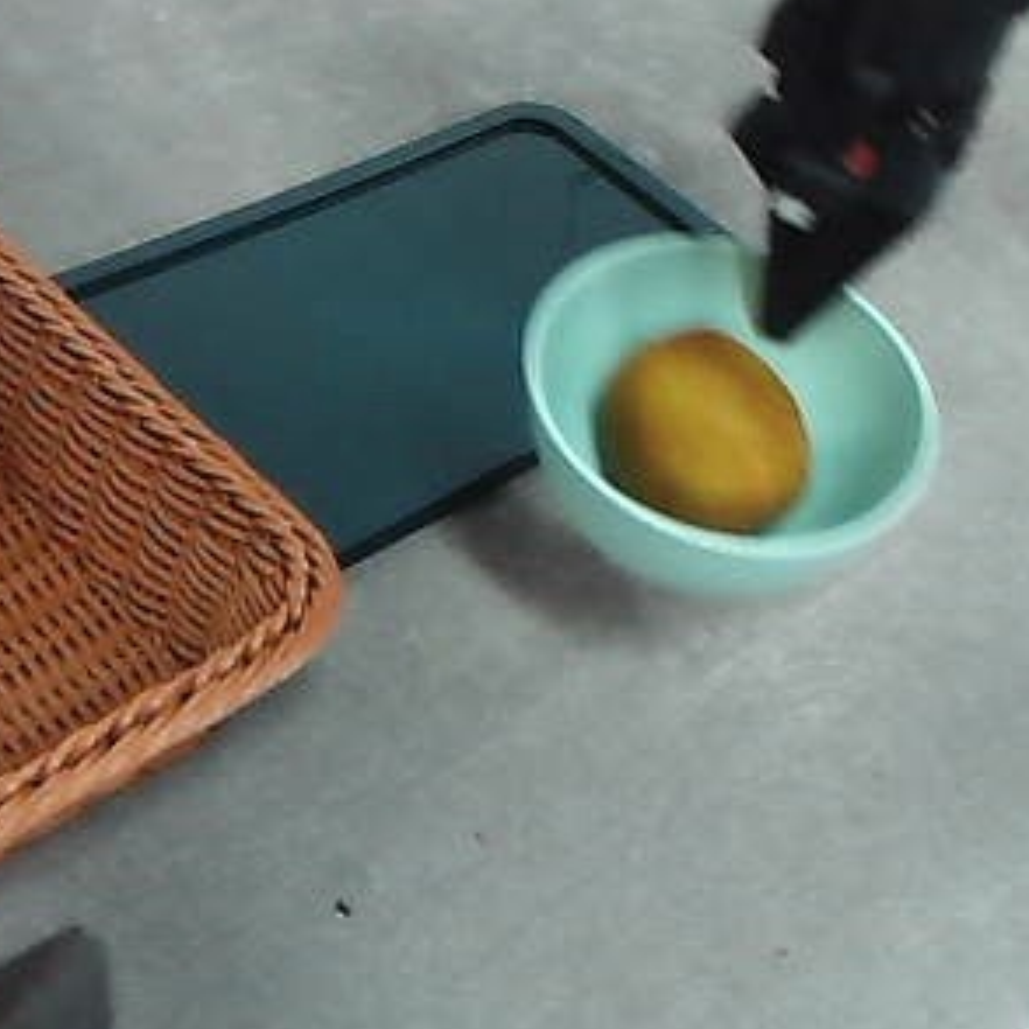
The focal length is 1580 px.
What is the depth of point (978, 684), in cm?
52.6
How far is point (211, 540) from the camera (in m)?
0.44
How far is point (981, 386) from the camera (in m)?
0.63
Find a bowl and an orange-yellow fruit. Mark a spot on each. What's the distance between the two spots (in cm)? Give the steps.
Bowl: pixel (859, 386), depth ~ 52.1 cm
Orange-yellow fruit: pixel (701, 432), depth ~ 48.6 cm
Difference across the image ~ 5.5 cm
Depth difference = 52.1 - 48.6 = 3.5 cm
Total distance = sqrt(difference across the image**2 + depth difference**2) = sqrt(5.5**2 + 3.5**2) = 6.5 cm
